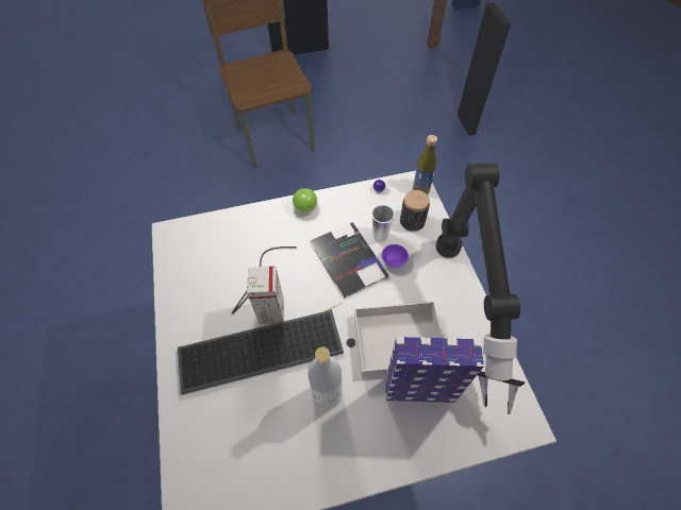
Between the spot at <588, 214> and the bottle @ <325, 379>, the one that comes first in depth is the bottle @ <325, 379>.
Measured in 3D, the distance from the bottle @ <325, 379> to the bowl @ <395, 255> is 0.5 metres.
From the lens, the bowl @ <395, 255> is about 1.4 metres away.
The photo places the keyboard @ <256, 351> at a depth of 1.2 metres.
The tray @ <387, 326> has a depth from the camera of 1.3 metres.
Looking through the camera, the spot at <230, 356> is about 1.2 metres away.
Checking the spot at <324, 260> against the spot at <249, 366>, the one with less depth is the spot at <249, 366>.
